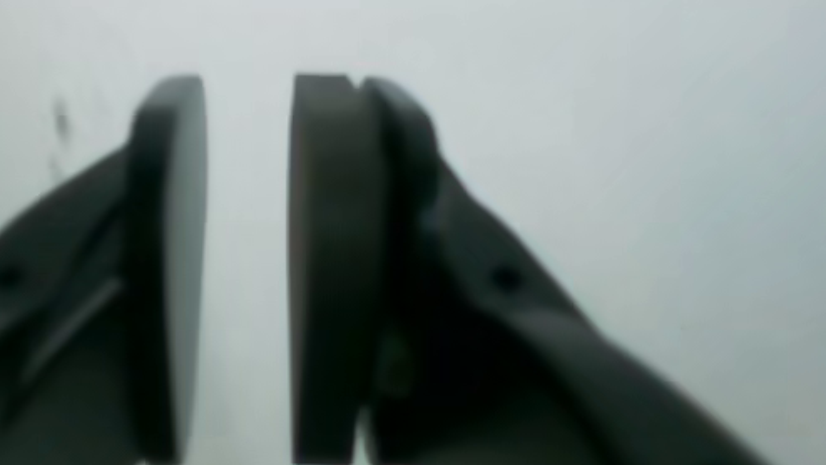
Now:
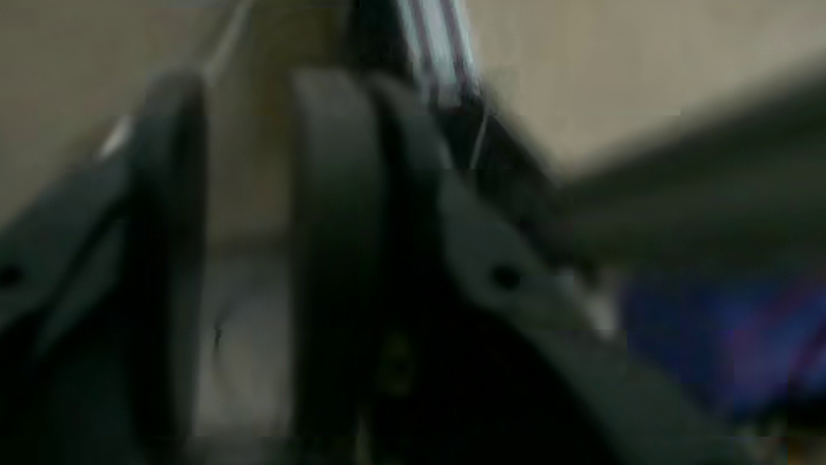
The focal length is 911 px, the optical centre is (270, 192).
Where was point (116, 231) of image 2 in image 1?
on the gripper
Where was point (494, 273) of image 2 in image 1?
on the gripper
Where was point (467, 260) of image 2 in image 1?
on the gripper
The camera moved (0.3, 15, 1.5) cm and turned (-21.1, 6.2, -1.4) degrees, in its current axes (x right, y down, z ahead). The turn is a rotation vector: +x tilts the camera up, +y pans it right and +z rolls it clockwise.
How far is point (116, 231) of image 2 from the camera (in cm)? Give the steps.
Same point in image 1: it moves with the camera, so can't triangulate
Depth by eye ≈ 9.2 cm
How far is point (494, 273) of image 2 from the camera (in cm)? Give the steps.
Same point in image 1: it moves with the camera, so can't triangulate
Depth by eye ≈ 8.5 cm
